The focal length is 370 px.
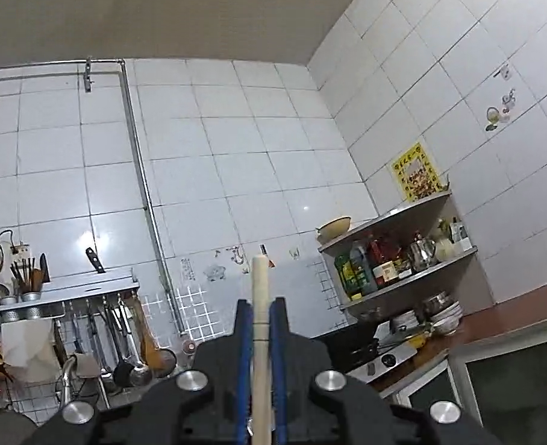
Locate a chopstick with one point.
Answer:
(261,395)

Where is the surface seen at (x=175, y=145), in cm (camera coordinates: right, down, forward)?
(-49.5, -39.2, 180.9)

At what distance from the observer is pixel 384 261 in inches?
68.19

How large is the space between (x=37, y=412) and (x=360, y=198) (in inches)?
80.27

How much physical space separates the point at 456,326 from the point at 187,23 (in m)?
2.120

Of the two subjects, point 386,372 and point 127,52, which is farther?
point 127,52

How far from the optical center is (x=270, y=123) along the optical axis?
2169mm

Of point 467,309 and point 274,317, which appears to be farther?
point 467,309

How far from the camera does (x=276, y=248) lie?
1820 millimetres

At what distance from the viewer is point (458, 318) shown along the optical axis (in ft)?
5.324

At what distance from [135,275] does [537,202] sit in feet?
5.849

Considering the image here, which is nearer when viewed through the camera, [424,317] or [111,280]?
[111,280]

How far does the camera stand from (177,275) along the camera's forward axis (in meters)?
1.531

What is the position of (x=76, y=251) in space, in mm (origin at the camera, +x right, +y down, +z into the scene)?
(-809, 123, 1377)

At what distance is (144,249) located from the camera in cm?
152.0

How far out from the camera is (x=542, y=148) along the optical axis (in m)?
1.298

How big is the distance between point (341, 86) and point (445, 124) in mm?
834

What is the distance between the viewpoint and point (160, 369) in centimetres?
125.6
